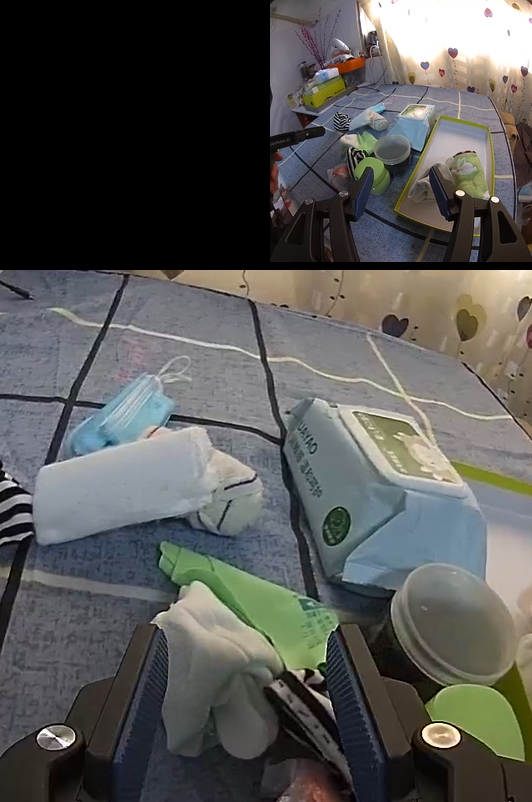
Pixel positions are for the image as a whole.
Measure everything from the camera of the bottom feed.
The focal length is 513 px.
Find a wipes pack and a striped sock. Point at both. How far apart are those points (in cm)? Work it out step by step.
Wipes pack: at (371, 484), depth: about 28.4 cm
Striped sock: at (305, 700), depth: about 18.8 cm
Offset in the image plane: about 10.1 cm
Depth offset = 28.4 - 18.8 = 9.6 cm
Straight-line distance = sqrt(offset in the image plane^2 + depth offset^2) = sqrt(10.1^2 + 9.6^2) = 13.9 cm
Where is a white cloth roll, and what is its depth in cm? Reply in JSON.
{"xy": [122, 492], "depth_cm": 26.1}
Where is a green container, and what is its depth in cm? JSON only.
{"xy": [475, 717], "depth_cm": 18.7}
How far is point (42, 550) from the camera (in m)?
0.261
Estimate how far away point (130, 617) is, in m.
0.247
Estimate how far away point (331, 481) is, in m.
0.315
